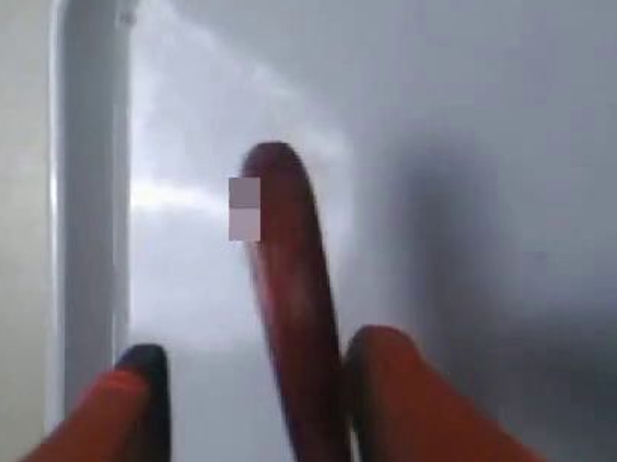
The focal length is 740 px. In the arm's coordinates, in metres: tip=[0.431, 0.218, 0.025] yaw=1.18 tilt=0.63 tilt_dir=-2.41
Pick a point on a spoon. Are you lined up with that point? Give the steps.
Spoon: at (295, 280)
Where the gripper would land if it went straight down: (373, 340)
Gap right in the picture: about 0.012 m (measured parallel to the ground, though from here the point appears left of the landing spot)
Gap up in the picture: about 0.024 m
Picture right, in the arm's axes = (cos(yaw), sin(yaw)) = (cos(1.18), sin(1.18)) = (0.381, 0.925)
Picture up, in the arm's axes = (-sin(yaw), cos(yaw)) = (-0.925, 0.381)
Move = gap right * picture right + gap up * picture up = 0.012 * (0.381, 0.925) + 0.024 * (-0.925, 0.381) = (-0.018, 0.020) m
Target = tip + move = (0.431, 0.218) + (-0.018, 0.020) = (0.413, 0.238) m
Distance to move = sqrt((-0.018)^2 + 0.020^2) = 0.027 m
Lined up (within 0.02 m)? 0.027 >= 0.02, so no
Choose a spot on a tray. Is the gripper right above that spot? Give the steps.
Tray: at (88, 92)
Where the gripper would land if it went straight down: (373, 340)
Gap right in the picture: about -0.080 m
Gap up in the picture: about 0.052 m
Picture right, in the arm's axes = (cos(yaw), sin(yaw)) = (cos(1.18), sin(1.18)) = (0.381, 0.925)
Picture up, in the arm's axes = (-sin(yaw), cos(yaw)) = (-0.925, 0.381)
Move = gap right * picture right + gap up * picture up = -0.080 * (0.381, 0.925) + 0.052 * (-0.925, 0.381) = (-0.079, -0.054) m
Target = tip + move = (0.431, 0.218) + (-0.079, -0.054) = (0.352, 0.164) m
Distance to move = sqrt((-0.079)^2 + (-0.054)^2) = 0.096 m
Lined up (within 0.02 m)? 0.096 >= 0.02, so no
